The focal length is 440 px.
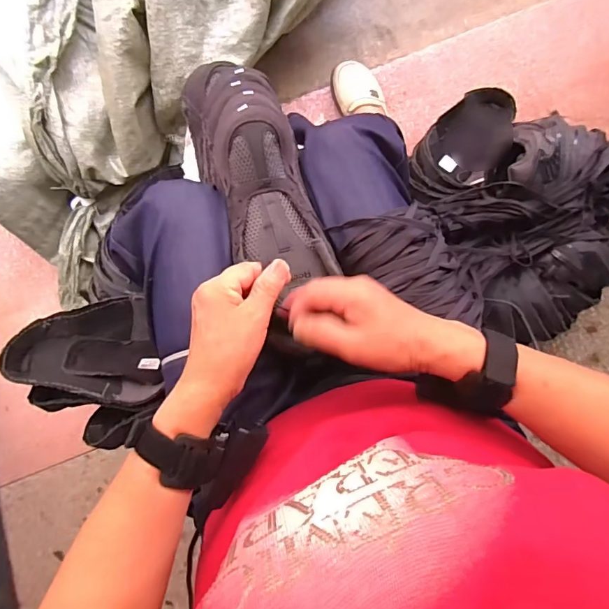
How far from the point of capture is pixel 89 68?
2.395 ft

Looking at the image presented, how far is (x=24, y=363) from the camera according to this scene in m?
0.579

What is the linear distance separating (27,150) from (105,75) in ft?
0.589

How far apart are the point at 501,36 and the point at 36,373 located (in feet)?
3.380

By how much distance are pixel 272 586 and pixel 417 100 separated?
903mm

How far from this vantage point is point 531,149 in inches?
25.84

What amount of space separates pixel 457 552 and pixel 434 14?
3.322ft

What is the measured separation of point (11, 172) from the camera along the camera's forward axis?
2.278ft

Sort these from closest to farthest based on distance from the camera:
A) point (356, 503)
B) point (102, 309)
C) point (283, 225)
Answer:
point (356, 503)
point (283, 225)
point (102, 309)

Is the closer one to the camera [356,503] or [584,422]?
[356,503]

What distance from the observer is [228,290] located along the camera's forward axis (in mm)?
327

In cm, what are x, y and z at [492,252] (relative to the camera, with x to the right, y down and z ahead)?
(30.0, -8.4, 69.6)

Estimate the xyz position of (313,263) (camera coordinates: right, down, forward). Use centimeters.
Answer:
(0.8, -3.9, 41.6)

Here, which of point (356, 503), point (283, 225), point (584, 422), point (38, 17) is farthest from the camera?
point (38, 17)

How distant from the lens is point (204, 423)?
0.312 metres

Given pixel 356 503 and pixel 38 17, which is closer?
pixel 356 503

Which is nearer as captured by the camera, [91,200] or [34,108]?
[34,108]

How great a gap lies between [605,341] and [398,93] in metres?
0.695

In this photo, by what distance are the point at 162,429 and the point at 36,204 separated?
620 millimetres

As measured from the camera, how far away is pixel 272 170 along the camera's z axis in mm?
414

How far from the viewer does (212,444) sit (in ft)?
1.066

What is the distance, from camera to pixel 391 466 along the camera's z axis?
0.783 feet

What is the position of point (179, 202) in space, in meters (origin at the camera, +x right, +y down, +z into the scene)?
(-0.121, -0.099, 0.423)
